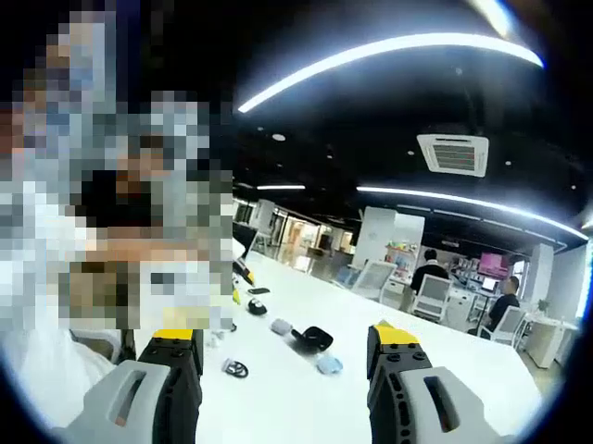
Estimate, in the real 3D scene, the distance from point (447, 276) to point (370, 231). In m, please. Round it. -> 3.4m
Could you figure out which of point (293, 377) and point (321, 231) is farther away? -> point (321, 231)
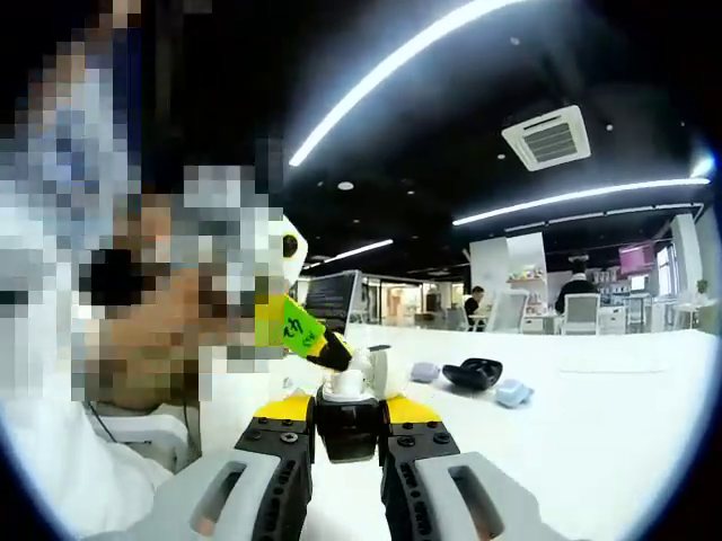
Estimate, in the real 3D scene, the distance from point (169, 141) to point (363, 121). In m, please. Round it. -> 2.3m
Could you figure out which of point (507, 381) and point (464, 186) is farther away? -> point (464, 186)
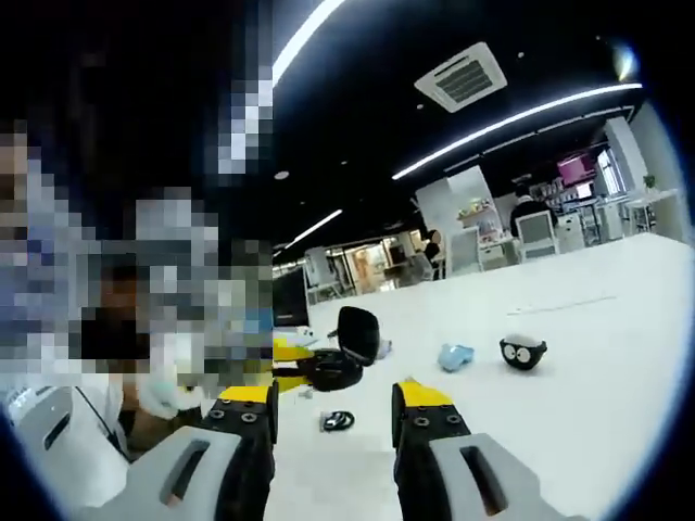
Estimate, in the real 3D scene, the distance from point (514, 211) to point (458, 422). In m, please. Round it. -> 2.8m
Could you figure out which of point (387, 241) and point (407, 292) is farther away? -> point (387, 241)
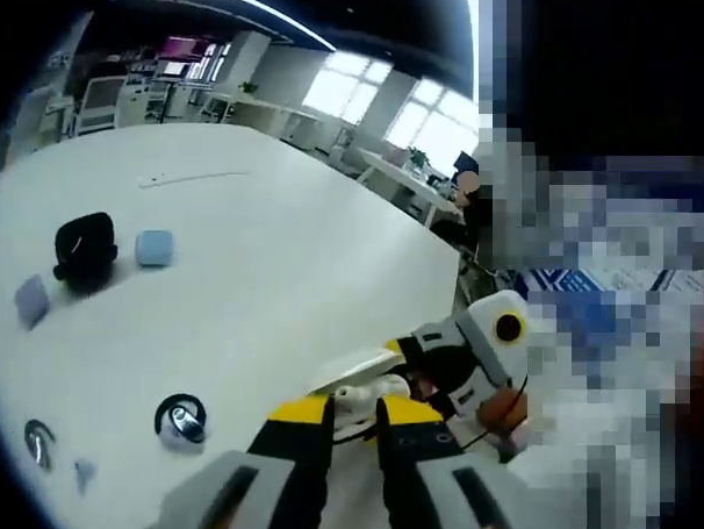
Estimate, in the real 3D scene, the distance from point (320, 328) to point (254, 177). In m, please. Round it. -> 0.5m
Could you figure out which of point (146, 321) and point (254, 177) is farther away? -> point (254, 177)
